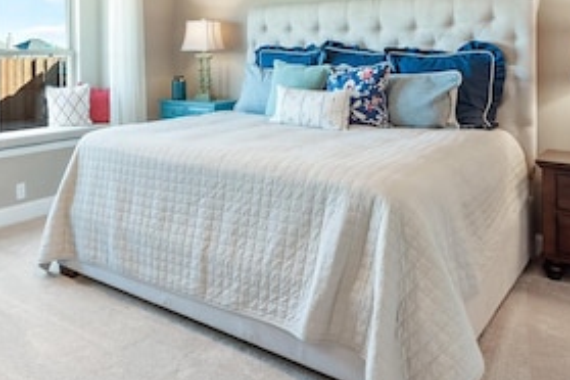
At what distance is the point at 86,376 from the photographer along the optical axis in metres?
2.19

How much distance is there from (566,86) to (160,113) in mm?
3010

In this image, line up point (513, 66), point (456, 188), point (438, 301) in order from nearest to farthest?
point (438, 301)
point (456, 188)
point (513, 66)

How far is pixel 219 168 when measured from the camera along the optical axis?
96.4 inches

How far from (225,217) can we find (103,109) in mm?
2692

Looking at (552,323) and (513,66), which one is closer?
(552,323)

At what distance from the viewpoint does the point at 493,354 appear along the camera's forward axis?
8.91ft

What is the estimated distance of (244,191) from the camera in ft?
7.84

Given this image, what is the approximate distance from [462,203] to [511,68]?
157cm

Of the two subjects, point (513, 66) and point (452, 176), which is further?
point (513, 66)

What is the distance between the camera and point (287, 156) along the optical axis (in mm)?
2468

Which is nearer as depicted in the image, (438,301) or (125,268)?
(438,301)

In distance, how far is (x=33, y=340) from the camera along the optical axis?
238 centimetres

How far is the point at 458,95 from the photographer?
362 cm

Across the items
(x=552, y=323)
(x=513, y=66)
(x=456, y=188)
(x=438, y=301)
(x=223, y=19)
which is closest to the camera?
(x=438, y=301)

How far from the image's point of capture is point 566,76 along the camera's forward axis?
378cm

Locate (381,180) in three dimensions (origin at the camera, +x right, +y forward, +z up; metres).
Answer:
(0.32, 2.19, 0.05)

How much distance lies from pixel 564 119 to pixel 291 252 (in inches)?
91.0

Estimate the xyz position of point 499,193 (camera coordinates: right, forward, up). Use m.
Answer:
(0.96, 3.04, 0.02)

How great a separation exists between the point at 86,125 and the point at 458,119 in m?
2.78

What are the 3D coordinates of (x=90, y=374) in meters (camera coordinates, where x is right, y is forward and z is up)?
(-0.76, 2.20, -0.71)

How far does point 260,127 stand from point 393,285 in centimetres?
146

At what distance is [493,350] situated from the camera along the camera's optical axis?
275 cm
